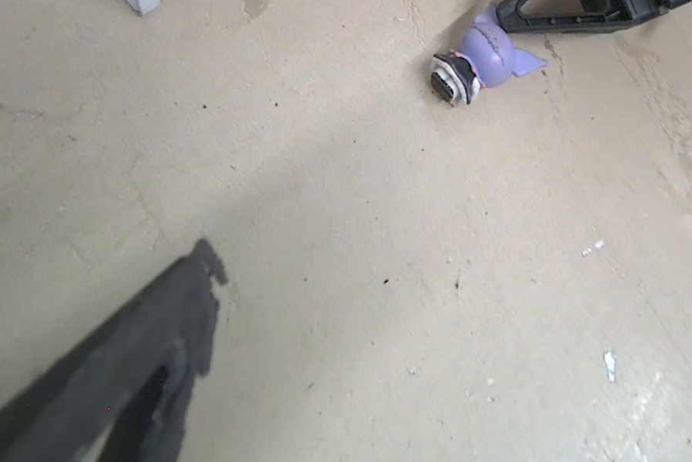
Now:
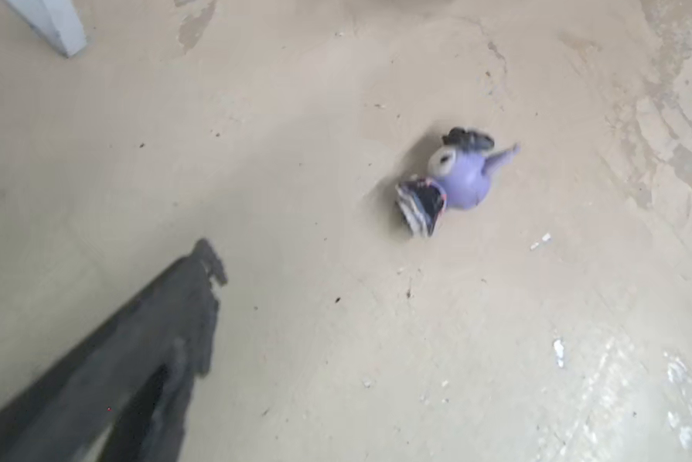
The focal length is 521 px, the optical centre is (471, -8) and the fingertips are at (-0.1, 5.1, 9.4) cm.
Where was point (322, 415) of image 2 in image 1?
[366, 396]
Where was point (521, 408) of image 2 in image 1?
[569, 419]
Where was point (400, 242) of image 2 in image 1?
[451, 231]
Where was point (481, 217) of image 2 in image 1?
[533, 214]
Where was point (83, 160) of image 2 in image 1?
[149, 115]
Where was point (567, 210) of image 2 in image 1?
[622, 219]
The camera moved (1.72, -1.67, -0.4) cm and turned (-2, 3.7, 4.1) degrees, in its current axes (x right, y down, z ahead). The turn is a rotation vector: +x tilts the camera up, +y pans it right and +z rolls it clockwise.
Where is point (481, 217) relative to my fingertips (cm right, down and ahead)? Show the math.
Match in image 1: (533, 214)
Lens distortion: small
With the camera's turn undone = (533, 214) rotated by (2, -3.7, -4.1) degrees = (513, 188)
Parallax in x = 513 − 481 = 32 px
Pixels from centre = 513 − 471 = 42 px
Depth = (focal length × move right − pixels from centre × move ahead) ÷ parallax = (521 × 1.72 − 42 × (-0.4)) ÷ 32 = (896.12 − (-16.8)) ÷ 32 = 912.92 ÷ 32 = 28.5 cm
Right of the camera ≈ 0.6 cm
Down from the camera ≈ 11.5 cm
From the fingertips = (right, down, depth) − fingertips = (0.6, 11.5, 28.5) − (-0.1, 5.1, 9.4) = (0.7, 6.4, 19.1) cm
Would the fingertips close on that exact spot? no
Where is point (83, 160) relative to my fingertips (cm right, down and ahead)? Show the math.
Match in image 1: (149, 115)
Lens distortion: small, but non-square pixels can throw off triangulation
Depth by eye ≈ 25.4 cm
Right of the camera ≈ -18.8 cm
Down from the camera ≈ 7.7 cm
From the fingertips = (right, down, depth) − fingertips = (-18.8, 7.7, 25.4) − (-0.1, 5.1, 9.4) = (-18.7, 2.6, 16.0) cm
Would the fingertips close on that exact spot? no
